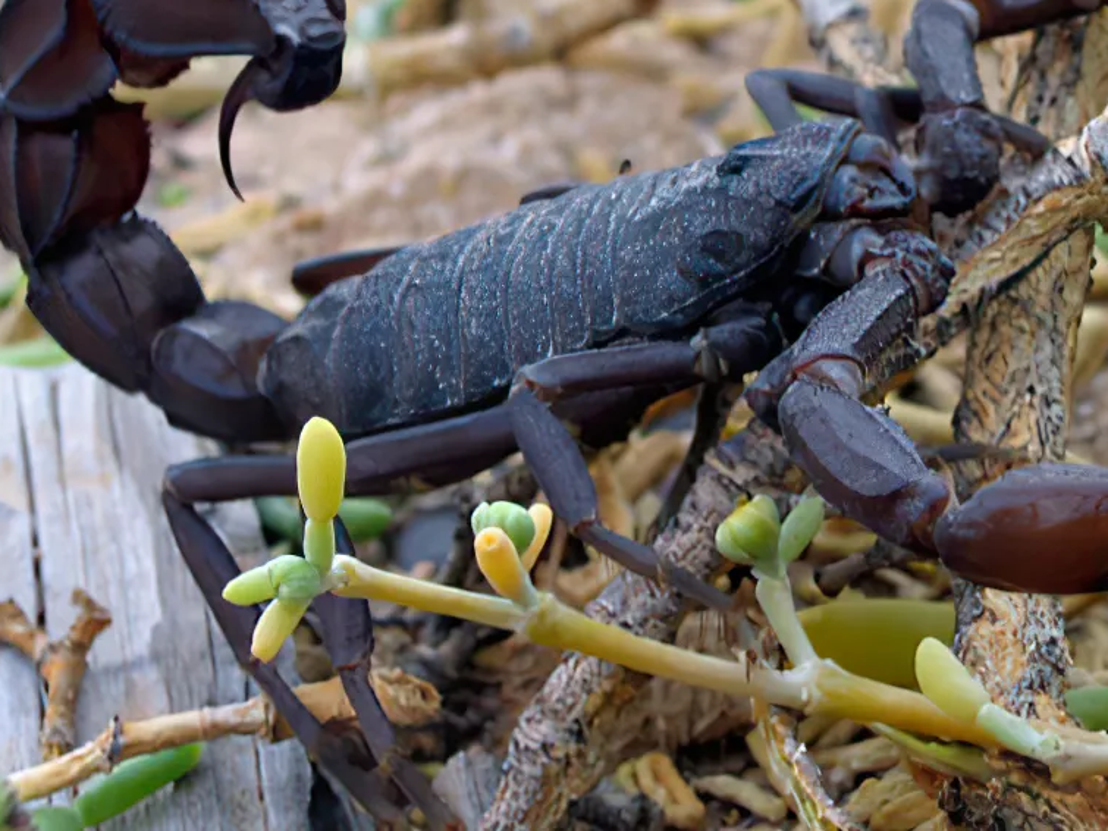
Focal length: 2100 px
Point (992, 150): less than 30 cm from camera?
Yes.
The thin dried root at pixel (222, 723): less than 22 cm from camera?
Yes.
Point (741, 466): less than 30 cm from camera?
Yes.
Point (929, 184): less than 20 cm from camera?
Yes.
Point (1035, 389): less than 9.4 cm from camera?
No.
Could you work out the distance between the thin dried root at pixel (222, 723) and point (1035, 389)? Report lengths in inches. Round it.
2
